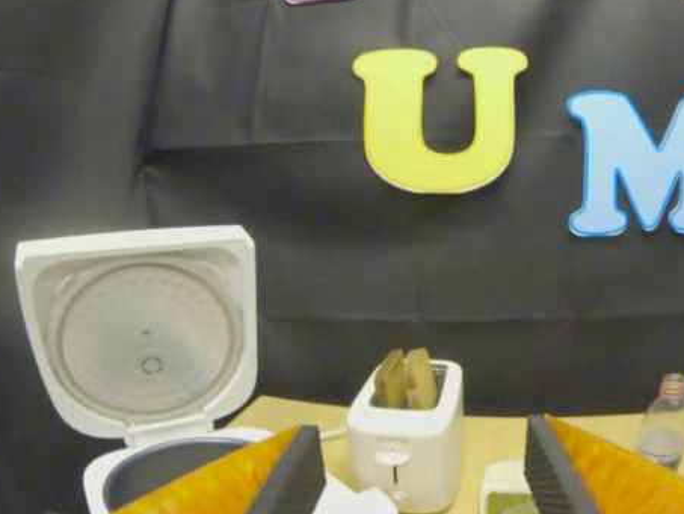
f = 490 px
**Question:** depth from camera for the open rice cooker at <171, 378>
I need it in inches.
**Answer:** 20.8 in

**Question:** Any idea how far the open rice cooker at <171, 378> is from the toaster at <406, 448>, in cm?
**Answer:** 29.3 cm

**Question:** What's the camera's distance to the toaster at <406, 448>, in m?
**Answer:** 0.542 m

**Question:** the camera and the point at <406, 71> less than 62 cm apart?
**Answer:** No

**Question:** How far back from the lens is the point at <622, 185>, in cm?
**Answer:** 80.0 cm

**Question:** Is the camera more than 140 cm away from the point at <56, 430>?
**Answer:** No

